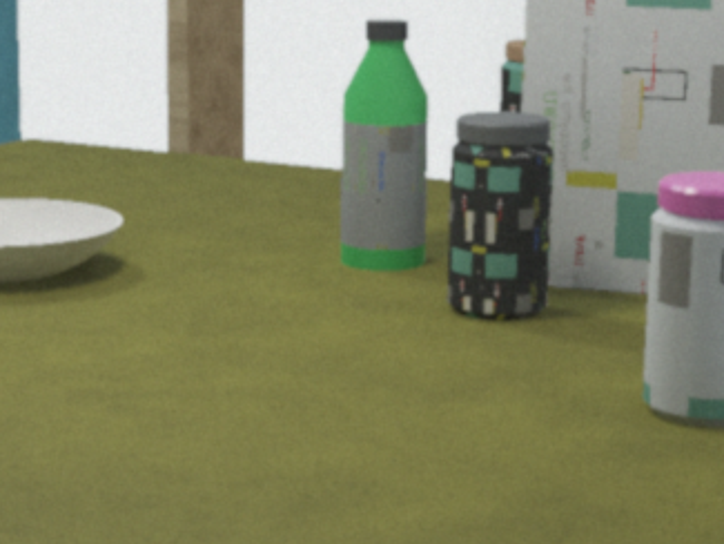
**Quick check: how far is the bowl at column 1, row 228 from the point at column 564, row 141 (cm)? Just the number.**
41

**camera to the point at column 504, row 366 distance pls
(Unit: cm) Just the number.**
109

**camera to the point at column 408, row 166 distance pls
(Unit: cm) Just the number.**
132

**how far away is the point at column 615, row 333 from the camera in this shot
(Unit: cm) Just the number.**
117

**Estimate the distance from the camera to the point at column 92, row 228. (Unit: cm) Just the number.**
135

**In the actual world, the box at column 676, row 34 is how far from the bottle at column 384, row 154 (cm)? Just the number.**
22

